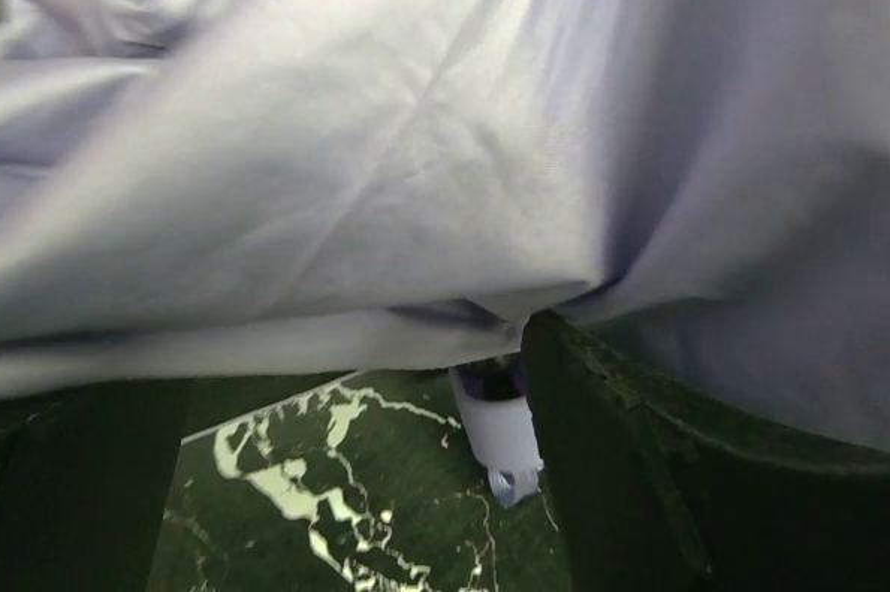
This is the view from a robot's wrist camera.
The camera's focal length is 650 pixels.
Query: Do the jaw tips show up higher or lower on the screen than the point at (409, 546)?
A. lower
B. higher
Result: B. higher
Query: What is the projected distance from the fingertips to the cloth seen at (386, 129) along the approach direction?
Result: 1.7 centimetres
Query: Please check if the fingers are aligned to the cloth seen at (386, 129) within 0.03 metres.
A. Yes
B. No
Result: B. No
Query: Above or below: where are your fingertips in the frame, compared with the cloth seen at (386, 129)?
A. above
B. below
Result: B. below
